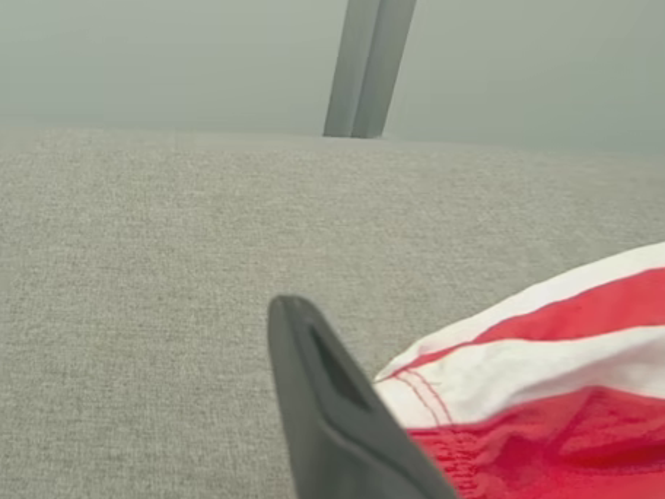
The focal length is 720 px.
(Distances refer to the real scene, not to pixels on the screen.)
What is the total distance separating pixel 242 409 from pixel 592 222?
24.2cm

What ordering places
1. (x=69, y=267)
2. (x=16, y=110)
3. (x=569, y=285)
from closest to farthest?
1. (x=69, y=267)
2. (x=569, y=285)
3. (x=16, y=110)

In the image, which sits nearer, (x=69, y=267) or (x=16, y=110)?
(x=69, y=267)

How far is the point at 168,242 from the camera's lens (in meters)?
0.328

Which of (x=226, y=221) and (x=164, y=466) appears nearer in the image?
(x=164, y=466)

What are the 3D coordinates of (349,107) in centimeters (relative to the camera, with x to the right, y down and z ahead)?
(1.6, -15.5, 81.8)

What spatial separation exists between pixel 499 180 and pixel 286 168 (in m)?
0.121

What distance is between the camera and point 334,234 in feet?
1.183

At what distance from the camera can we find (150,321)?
0.907 ft

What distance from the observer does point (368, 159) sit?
1.525ft

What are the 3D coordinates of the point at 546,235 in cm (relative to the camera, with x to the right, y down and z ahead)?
(10.0, -0.7, 39.6)

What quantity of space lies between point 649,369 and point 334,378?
0.168 meters

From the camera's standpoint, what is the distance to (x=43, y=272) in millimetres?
291

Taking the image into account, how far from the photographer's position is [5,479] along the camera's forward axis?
0.201 m

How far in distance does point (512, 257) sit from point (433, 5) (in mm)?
490

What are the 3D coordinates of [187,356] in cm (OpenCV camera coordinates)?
(-5.2, 4.0, 26.5)

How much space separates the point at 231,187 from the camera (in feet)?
1.289

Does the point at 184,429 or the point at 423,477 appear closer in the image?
the point at 423,477

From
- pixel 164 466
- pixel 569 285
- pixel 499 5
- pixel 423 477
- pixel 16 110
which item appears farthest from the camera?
pixel 499 5

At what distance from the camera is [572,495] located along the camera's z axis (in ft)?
0.696

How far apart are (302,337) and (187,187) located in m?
0.299

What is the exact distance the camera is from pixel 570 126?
2.922 feet

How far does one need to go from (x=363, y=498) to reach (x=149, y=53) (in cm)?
71.7
